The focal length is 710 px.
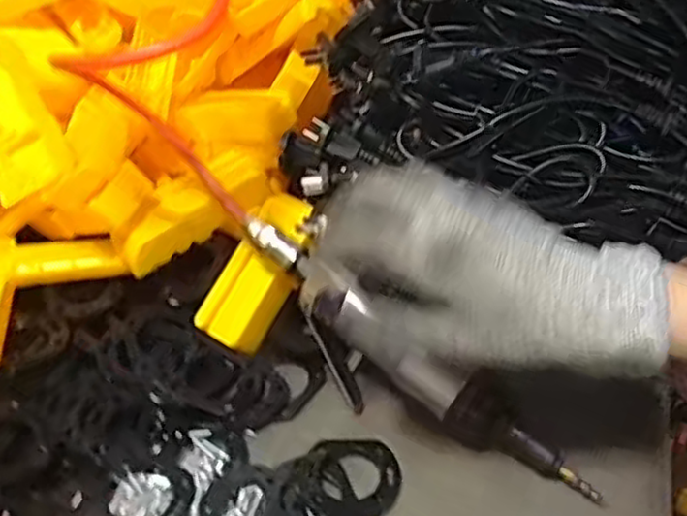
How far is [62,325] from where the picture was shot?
500 mm

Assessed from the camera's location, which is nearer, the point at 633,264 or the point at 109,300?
the point at 633,264

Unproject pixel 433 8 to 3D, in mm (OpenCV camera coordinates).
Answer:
(66, -181, 506)

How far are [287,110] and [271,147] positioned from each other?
32 mm

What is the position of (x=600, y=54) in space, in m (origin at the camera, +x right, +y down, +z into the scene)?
(0.190, -0.150, 0.504)

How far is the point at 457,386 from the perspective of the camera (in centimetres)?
41.0

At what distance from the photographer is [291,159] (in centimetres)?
52.7

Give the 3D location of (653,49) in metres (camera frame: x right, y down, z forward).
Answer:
(0.230, -0.155, 0.504)

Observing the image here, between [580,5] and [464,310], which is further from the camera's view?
[580,5]

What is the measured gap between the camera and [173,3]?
1.749ft

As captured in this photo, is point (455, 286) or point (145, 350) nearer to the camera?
point (455, 286)

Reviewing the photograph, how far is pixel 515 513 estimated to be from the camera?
0.39m

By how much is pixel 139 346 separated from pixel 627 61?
0.40m

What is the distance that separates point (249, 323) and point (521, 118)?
23.4 centimetres

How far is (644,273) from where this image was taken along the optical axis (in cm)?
32.8

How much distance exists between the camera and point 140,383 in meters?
0.47

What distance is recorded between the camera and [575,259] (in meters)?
0.34

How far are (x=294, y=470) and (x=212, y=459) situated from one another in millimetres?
56

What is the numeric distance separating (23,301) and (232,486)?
20.7 centimetres

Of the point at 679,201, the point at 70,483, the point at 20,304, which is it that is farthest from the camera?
the point at 20,304

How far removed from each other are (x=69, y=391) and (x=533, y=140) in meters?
0.35

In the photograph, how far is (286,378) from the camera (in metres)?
0.48

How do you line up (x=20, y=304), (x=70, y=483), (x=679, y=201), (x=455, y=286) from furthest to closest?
(x=20, y=304) > (x=679, y=201) > (x=70, y=483) > (x=455, y=286)
